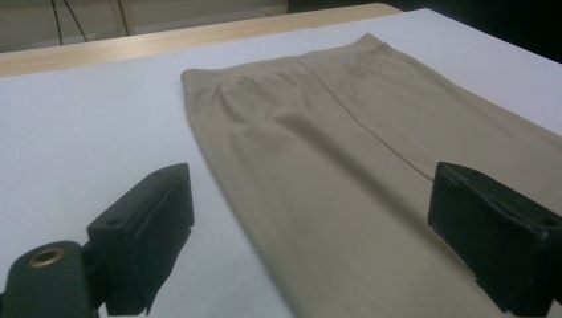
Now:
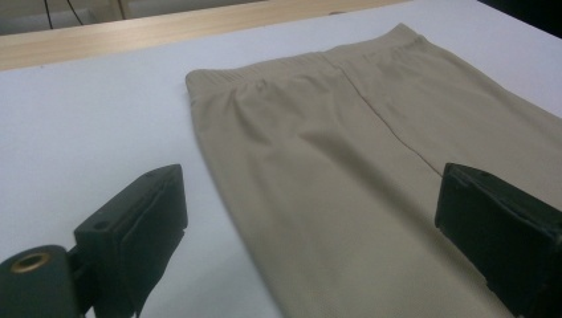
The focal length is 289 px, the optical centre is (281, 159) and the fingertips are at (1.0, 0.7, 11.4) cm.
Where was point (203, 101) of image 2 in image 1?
[194, 92]
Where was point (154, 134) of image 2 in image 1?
[154, 119]
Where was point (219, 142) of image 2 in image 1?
[206, 122]
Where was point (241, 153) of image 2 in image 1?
[226, 131]
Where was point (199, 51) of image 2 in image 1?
[192, 56]
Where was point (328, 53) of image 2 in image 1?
[301, 57]
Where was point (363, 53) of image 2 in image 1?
[332, 57]
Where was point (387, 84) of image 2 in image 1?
[350, 80]
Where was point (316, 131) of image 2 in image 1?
[286, 114]
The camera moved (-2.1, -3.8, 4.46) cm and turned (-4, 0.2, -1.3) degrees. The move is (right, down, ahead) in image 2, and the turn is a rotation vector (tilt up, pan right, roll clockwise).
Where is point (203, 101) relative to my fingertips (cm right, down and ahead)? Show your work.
Match in image 1: (194, 92)
Lens distortion: small
Without the rotation = (194, 92) rotated by (4, -0.2, 1.3) degrees = (193, 68)
Parallax in y = 68 - 101 = -33 px
Pixels from centre = 68 - 159 = -91 px
Depth = (focal length * move down - pixels from centre * move ahead) / parallax = (289 * (-3.8) - (-91) * 4.46) / (-33) = (-1098.2 - (-405.86)) / (-33) = -692.34 / (-33) = 21.0 cm
Right of the camera = (x - centre x) * depth / focal length = (203 - 281) * 21.0 / 289 = -5.7 cm
Down from the camera = (y - centre y) * depth / focal length = (101 - 159) * 21.0 / 289 = -4.2 cm
Offset = (right, down, depth) - fingertips = (-5.7, -4.2, 21.0) - (1.0, 0.7, 11.4) = (-6.7, -4.9, 9.6) cm
If I closed now, would that point be between the fingertips? no
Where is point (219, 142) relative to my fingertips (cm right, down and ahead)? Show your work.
Match in image 1: (206, 122)
Lens distortion: small
Without the rotation = (206, 122) rotated by (4, -0.2, 1.3) degrees = (205, 99)
Parallax in y = 99 - 142 = -43 px
Pixels from centre = 99 - 159 = -60 px
Depth = (focal length * move down - pixels from centre * move ahead) / parallax = (289 * (-3.8) - (-60) * 4.46) / (-43) = (-1098.2 - (-267.6)) / (-43) = -830.6 / (-43) = 19.3 cm
Right of the camera = (x - centre x) * depth / focal length = (219 - 281) * 19.3 / 289 = -4.1 cm
Down from the camera = (y - centre y) * depth / focal length = (142 - 159) * 19.3 / 289 = -1.1 cm
Offset = (right, down, depth) - fingertips = (-4.1, -1.1, 19.3) - (1.0, 0.7, 11.4) = (-5.1, -1.8, 7.9) cm
If I closed now, would that point be between the fingertips? no
